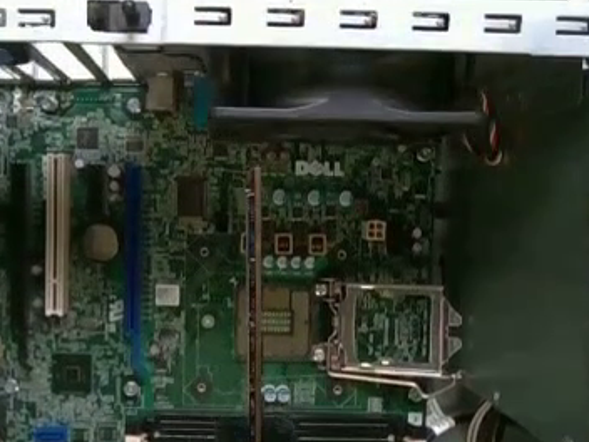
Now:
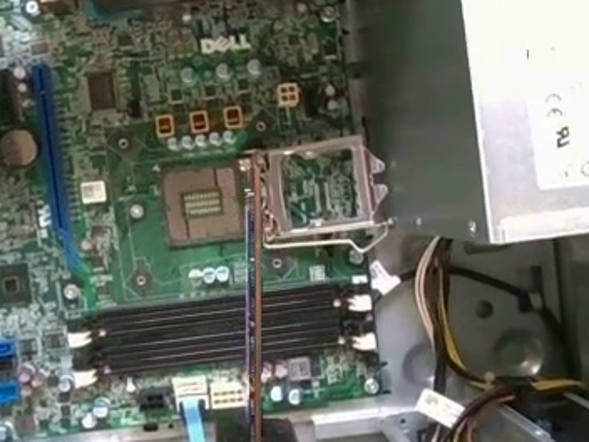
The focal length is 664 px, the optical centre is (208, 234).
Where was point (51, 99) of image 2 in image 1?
[139, 199]
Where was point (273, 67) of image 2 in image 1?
[364, 201]
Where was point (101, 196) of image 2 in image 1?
[174, 300]
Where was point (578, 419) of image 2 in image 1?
out of view
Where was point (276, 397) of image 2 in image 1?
out of view
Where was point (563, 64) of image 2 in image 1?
out of view
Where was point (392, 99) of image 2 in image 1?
[485, 265]
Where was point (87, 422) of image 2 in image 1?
out of view
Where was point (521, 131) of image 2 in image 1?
out of view
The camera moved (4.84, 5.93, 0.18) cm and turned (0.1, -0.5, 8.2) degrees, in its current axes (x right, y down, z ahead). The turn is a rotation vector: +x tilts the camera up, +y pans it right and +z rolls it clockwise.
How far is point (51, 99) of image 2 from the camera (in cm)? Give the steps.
Match in image 1: (139, 199)
Lens distortion: small
Corrected for the turn = (139, 199) rotated by (-0.1, 0.5, -8.2) degrees = (141, 210)
Parallax in y = 210 - 99 = 111 px
Pixels from centre = 210 - 234 = -24 px
Depth = (focal length · move down - pixels from centre · move ahead) / parallax = (664 · 5.93 - (-24) · 0.18) / 111 = (3937.52 - (-4.32)) / 111 = 3941.84 / 111 = 35.5 cm
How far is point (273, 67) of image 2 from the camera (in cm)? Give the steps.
Match in image 1: (364, 201)
Lens distortion: small
Corrected for the turn = (364, 201) rotated by (-0.1, 0.5, -8.2) degrees = (364, 180)
Parallax in y = 180 - 67 = 113 px
Pixels from centre = 180 - 234 = -54 px
Depth = (focal length · move down - pixels from centre · move ahead) / parallax = (664 · 5.93 - (-54) · 0.18) / 113 = (3937.52 - (-9.72)) / 113 = 3947.24 / 113 = 34.9 cm
